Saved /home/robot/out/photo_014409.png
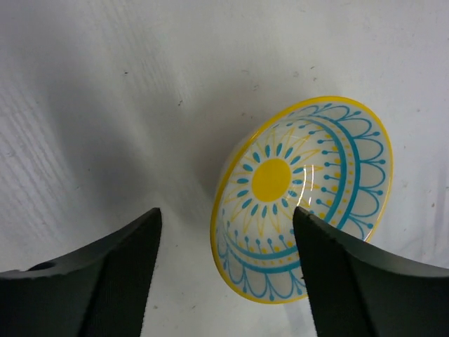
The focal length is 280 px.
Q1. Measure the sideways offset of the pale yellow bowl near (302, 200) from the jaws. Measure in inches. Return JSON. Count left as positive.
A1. {"left_in": -2.1}

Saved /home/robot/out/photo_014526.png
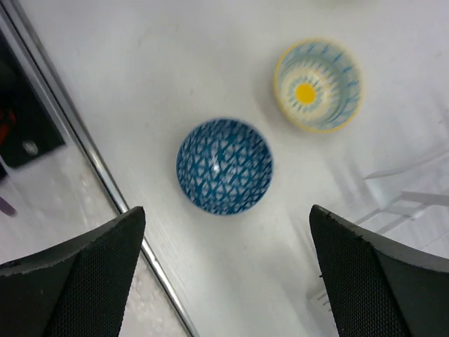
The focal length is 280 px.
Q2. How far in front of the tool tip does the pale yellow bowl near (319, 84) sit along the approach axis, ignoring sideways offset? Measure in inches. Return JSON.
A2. {"answer_in": 10.7}

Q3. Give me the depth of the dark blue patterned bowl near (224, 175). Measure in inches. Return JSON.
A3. {"answer_in": 14.5}

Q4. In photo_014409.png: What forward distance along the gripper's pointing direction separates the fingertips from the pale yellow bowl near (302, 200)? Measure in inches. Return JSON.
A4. {"answer_in": 1.1}

